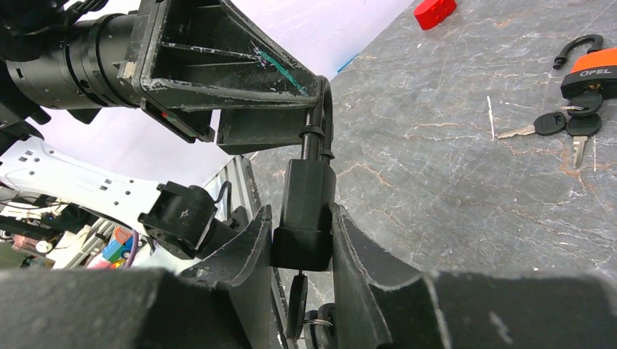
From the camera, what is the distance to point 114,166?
2.251 ft

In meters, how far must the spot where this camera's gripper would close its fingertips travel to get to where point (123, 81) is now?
0.109

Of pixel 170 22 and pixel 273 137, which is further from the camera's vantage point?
pixel 273 137

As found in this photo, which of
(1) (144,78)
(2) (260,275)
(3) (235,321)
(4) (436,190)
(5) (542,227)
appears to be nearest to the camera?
(3) (235,321)

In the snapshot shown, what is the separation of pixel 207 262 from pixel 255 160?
0.597 metres

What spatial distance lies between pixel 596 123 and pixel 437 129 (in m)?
0.147

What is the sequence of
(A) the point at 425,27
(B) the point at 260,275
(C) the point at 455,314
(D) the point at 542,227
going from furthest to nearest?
(A) the point at 425,27 → (D) the point at 542,227 → (B) the point at 260,275 → (C) the point at 455,314

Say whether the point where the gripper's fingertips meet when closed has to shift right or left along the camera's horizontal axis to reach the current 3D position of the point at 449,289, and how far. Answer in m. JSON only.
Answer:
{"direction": "right", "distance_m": 0.016}

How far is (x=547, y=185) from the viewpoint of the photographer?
0.259 metres

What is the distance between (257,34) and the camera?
15.4 cm

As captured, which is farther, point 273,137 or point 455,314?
point 273,137

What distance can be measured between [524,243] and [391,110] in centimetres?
26.7

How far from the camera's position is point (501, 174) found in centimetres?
29.2

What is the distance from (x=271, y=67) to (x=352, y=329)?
120 millimetres

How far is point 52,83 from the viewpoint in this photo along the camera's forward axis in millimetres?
199

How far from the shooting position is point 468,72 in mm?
399

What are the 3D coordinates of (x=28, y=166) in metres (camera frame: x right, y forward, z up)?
(-0.344, 0.385, 0.012)

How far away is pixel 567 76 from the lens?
0.281 meters

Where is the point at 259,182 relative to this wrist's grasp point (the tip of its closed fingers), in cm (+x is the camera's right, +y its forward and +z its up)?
(-9.0, 45.2, 0.5)

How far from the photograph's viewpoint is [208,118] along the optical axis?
0.201 meters

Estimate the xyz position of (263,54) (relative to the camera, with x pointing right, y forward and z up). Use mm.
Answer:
(-21, 151, 58)

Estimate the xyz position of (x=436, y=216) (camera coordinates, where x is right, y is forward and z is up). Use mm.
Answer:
(128, 311, -40)

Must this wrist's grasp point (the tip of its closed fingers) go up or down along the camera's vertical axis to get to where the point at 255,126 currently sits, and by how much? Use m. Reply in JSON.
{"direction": "up", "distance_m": 0.049}

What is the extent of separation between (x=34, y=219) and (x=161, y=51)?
1322mm

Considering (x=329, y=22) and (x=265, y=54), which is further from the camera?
(x=329, y=22)

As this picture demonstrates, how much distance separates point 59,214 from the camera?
1120 millimetres

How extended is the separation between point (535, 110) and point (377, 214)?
7.43 inches
